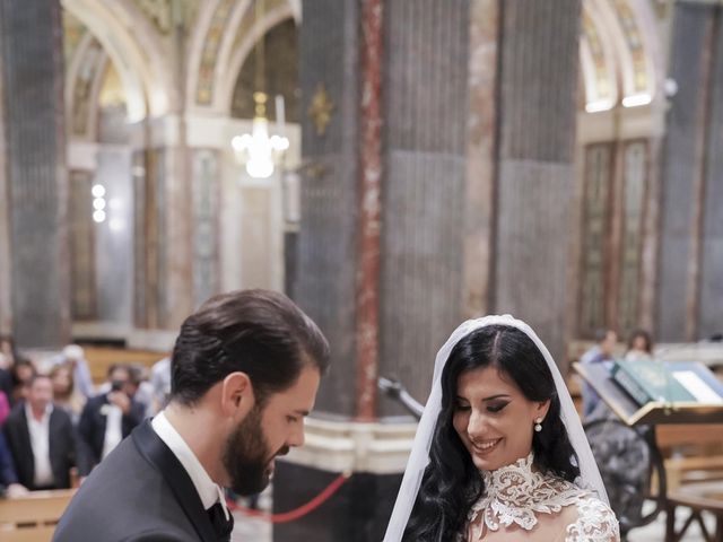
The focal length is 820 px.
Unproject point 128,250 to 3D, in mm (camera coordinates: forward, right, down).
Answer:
(19266, -5449, -488)

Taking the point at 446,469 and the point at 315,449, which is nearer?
the point at 446,469

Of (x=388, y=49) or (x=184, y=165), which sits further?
(x=184, y=165)

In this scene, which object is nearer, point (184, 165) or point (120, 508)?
point (120, 508)

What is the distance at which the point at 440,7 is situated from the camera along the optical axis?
20.1 feet

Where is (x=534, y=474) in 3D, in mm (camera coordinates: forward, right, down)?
(2355, 495, 582)

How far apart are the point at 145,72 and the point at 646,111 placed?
30.1ft

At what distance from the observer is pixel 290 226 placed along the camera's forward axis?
38.2ft

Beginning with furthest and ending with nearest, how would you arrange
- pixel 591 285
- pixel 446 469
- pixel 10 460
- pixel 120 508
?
pixel 591 285 > pixel 10 460 > pixel 446 469 > pixel 120 508

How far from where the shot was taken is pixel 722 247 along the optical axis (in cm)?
1299

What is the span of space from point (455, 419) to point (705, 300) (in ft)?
38.9

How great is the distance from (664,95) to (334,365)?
888 cm

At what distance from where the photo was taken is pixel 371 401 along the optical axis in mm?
6176

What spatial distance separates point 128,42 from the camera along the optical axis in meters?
15.6

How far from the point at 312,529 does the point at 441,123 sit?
3210mm

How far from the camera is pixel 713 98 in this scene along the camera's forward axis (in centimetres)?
1290

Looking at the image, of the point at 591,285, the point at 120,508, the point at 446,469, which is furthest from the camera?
the point at 591,285

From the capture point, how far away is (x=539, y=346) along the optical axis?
92.4 inches

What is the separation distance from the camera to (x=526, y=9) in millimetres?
6430

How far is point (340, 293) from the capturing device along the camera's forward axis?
20.2 feet

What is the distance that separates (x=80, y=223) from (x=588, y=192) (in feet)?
39.4

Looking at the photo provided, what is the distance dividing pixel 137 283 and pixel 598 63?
9762mm

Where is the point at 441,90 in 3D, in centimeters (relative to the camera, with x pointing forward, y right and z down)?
(618, 60, -135)
